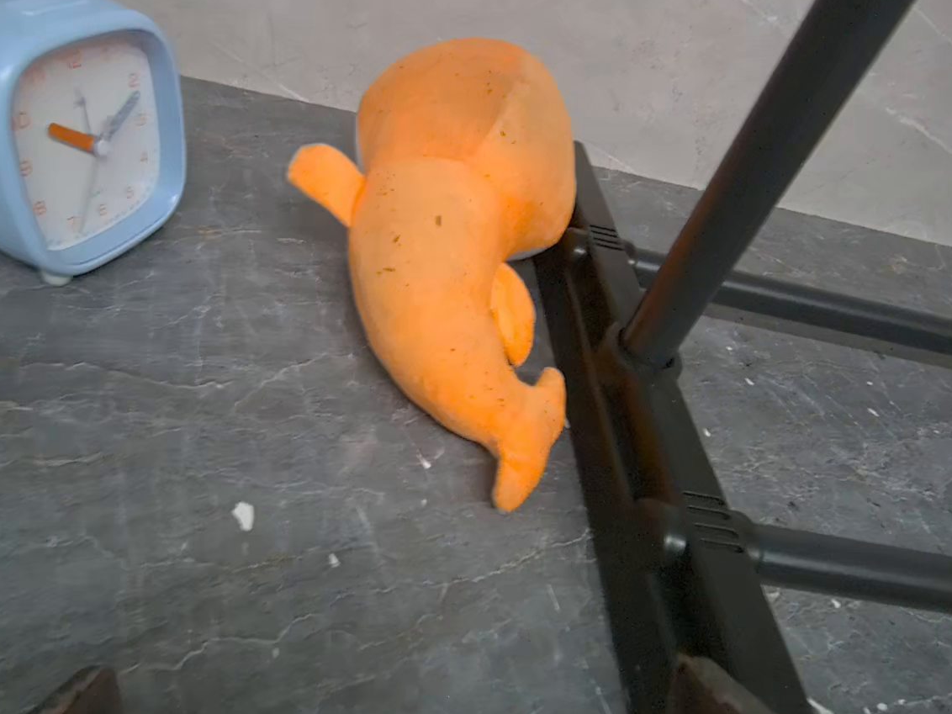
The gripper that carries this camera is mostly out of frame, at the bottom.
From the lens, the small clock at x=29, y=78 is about 0.20 metres away.
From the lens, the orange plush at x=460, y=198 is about 0.23 metres away.
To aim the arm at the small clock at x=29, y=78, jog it 0.13 metres left and 0.09 metres up.
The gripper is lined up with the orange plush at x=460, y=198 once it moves 0.03 metres right and 0.05 metres up.
